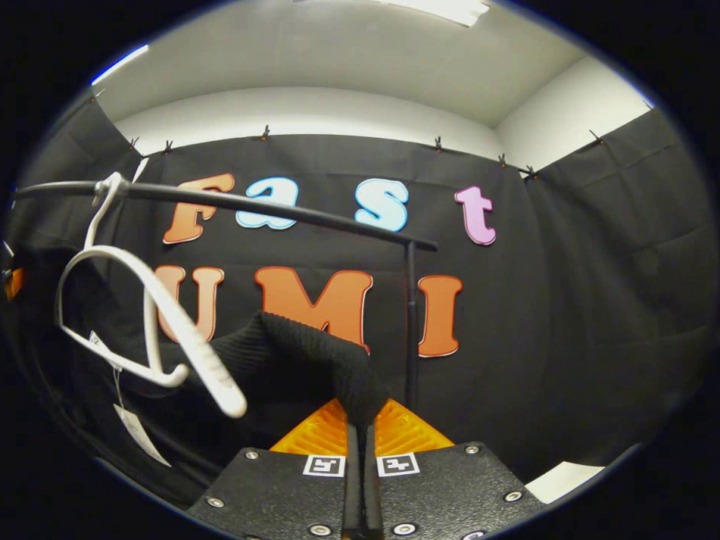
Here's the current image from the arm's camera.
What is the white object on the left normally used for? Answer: Hanging clothes
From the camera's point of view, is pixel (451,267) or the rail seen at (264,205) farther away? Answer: pixel (451,267)
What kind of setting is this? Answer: An indoor space enclosed by black curtains
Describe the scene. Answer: A gripper with orange fingers holds a piece of black ribbed fabric in front of a black rack. A white hanger hangs from the rack's bar on the left. Behind it, colorful letters are fixed to black cloth under a pale ceiling.
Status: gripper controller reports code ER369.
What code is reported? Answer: ER369
